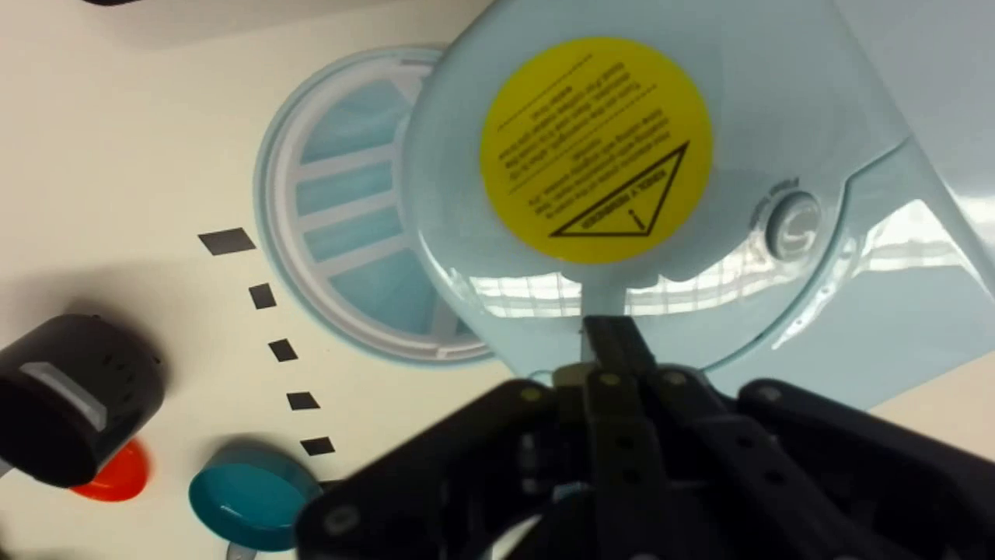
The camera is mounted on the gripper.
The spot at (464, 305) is 20 centimetres above the table.
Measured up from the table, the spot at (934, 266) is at 20 centimetres.
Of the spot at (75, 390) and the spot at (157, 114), the spot at (75, 390) is higher.
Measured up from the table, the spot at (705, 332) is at 20 centimetres.
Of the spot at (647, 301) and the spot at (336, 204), the spot at (336, 204) is lower.
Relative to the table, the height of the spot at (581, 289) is 20 centimetres.
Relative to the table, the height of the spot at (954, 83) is 0 centimetres.
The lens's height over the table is 37 centimetres.
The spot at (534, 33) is 20 centimetres above the table.
